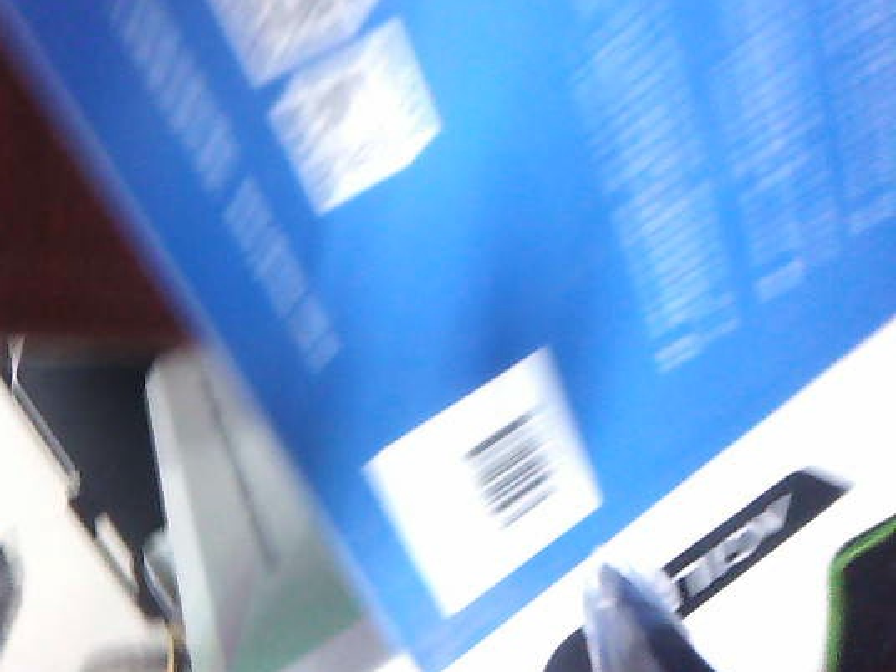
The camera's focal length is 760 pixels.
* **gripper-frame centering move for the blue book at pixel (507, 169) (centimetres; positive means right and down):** [3.3, -2.8]
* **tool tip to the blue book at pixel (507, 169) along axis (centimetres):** 7.0
